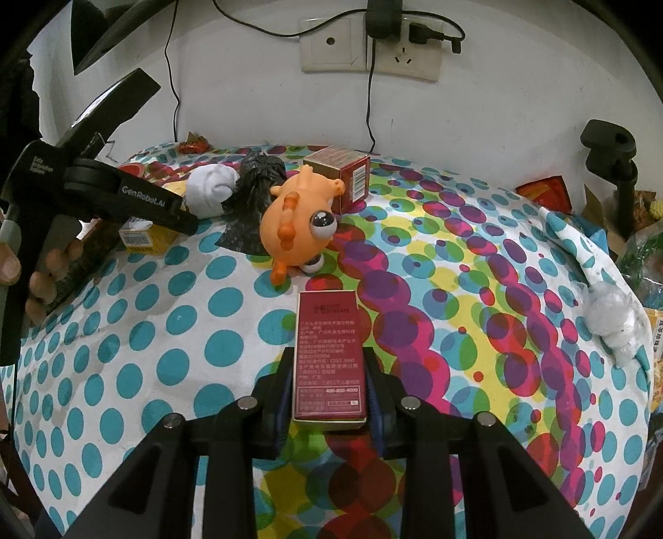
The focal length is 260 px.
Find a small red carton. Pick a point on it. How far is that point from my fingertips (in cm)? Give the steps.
Where the fingertips would meet: pixel (328, 356), depth ≈ 12.9 cm
Small red carton: pixel (330, 382), depth ≈ 9.3 cm
Ahead = object depth - fingertip depth = 9.3 - 12.9 = -3.6 cm
Right of the fingertips ≈ 0.0 cm
Down from the fingertips ≈ 0.1 cm
Distance = √(ahead² + right² + down²) = √((-3.6)² + 0.0² + 0.1²) = 3.6 cm
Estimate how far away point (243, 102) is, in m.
0.298
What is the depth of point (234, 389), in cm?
12.0
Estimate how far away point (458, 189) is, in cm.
24.7
